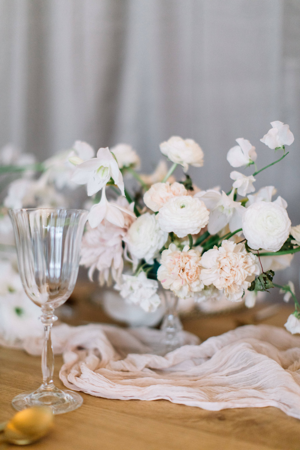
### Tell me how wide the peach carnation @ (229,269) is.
53 millimetres

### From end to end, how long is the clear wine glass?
193 millimetres

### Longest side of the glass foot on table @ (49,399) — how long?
65 millimetres

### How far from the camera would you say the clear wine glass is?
550 millimetres

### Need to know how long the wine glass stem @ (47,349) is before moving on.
78 millimetres

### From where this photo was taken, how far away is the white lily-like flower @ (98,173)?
588 millimetres

